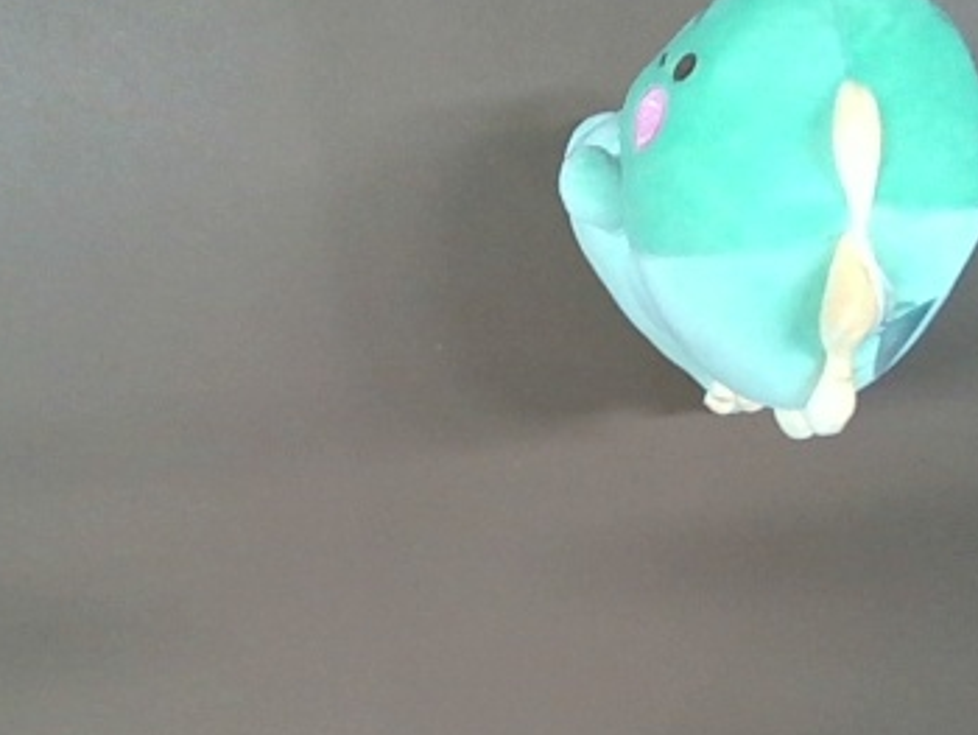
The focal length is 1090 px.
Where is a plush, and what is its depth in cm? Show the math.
Pixel: (781, 205)
Opposite edges: (668, 45), (931, 320)
Size in the image = sqrt((931 - 668)^2 + (320 - 45)^2) = 381 px
Physical size ≈ 10.6 cm
Depth = focal length * physical size / size in the image = 1090 * 10.6 / 381 = 30.3 cm
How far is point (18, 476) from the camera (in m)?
0.496
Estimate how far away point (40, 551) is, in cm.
50.7
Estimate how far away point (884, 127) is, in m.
0.271
